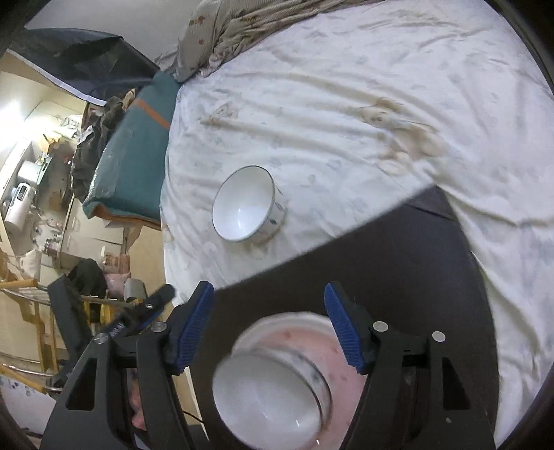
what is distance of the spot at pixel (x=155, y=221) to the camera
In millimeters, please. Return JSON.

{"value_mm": 503}

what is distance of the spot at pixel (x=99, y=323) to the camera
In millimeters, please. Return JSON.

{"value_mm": 1413}

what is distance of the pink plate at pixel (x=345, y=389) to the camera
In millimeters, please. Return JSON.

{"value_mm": 173}

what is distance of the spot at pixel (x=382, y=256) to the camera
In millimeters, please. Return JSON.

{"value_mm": 210}

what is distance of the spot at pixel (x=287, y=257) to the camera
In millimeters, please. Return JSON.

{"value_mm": 284}

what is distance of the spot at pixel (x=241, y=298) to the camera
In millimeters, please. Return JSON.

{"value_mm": 310}

